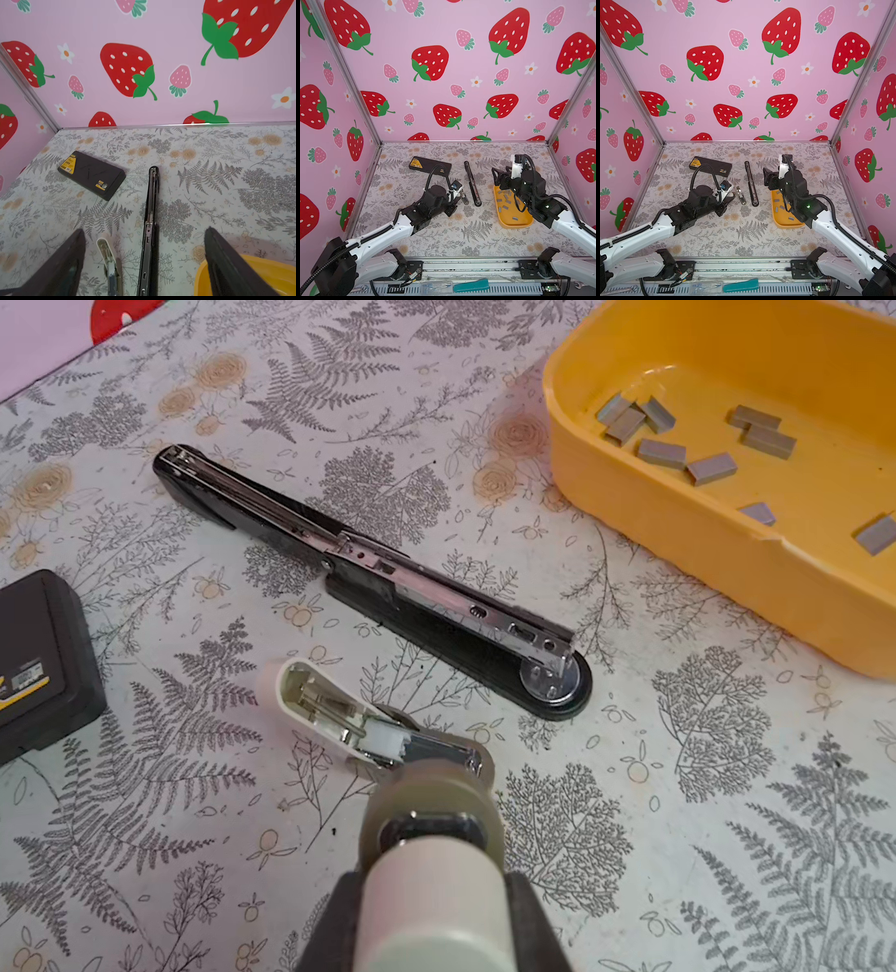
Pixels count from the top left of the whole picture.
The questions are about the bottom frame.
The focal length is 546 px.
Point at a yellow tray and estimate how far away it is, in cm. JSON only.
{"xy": [861, 618], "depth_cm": 22.7}
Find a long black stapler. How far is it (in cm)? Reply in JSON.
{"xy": [377, 575], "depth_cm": 28.1}
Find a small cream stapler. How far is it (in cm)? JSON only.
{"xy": [344, 722], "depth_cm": 23.4}
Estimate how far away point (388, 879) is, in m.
0.078
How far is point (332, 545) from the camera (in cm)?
29.7
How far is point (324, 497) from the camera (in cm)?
35.2
